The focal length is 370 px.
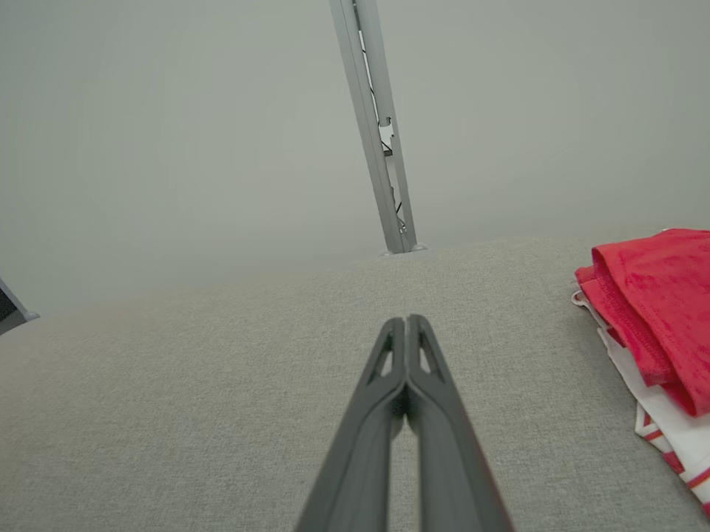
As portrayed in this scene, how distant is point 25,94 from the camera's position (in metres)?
0.780

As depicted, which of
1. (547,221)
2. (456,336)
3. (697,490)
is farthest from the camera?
(547,221)

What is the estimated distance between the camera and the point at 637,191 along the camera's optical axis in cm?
66.8

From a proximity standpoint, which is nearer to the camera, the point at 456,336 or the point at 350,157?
the point at 456,336

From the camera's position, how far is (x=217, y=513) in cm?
22.1

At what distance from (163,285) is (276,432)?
800 mm

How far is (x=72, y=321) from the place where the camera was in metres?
0.572

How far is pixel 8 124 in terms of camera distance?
0.813 meters

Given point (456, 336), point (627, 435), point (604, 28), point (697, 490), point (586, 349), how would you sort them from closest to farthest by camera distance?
point (697, 490), point (627, 435), point (586, 349), point (456, 336), point (604, 28)

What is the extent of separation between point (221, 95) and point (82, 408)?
0.580 metres

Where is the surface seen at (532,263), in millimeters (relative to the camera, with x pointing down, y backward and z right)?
(-3, -388, 195)

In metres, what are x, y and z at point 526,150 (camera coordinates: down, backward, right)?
(-0.219, -0.676, 0.322)

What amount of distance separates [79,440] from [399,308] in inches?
11.37

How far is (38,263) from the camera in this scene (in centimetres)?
97.2

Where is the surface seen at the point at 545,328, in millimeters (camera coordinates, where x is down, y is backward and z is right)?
(52, -283, 157)

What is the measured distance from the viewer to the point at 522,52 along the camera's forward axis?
61.0cm

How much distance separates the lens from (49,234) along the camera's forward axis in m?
0.927

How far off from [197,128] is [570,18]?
0.685m

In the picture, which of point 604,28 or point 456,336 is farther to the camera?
point 604,28

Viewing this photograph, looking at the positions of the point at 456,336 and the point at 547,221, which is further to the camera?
the point at 547,221

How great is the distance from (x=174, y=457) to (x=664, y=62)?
34.04 inches

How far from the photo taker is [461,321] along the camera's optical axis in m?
0.317

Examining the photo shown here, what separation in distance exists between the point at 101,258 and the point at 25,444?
70.9cm
